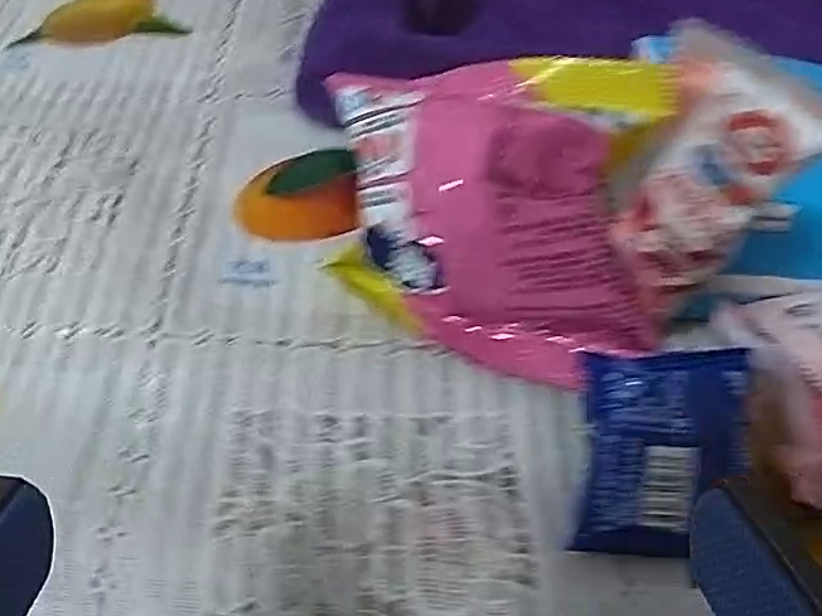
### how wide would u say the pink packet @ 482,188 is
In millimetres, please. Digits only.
67

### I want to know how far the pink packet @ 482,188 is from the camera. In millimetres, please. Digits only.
191

